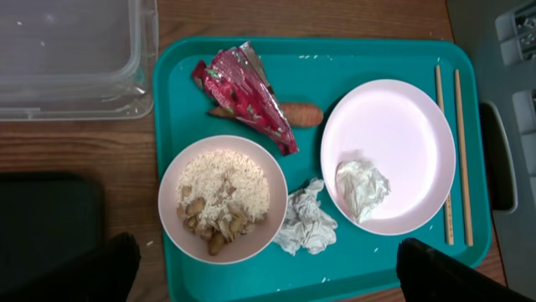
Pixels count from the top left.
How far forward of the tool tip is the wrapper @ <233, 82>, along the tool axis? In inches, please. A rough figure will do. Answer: Still 8 in.
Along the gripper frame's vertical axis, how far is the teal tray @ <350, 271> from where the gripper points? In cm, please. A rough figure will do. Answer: Move the gripper 20 cm down.
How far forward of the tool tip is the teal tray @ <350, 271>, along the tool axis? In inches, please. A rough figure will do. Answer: Still 6 in.
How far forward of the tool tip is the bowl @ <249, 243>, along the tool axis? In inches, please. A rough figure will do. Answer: Still 5 in.
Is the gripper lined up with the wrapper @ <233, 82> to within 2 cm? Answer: nope
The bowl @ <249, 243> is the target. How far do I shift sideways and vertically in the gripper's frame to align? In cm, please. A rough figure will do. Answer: You'd move 2 cm to the left and 13 cm down.
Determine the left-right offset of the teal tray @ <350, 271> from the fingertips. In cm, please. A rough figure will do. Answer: Best guess: 10 cm to the right.
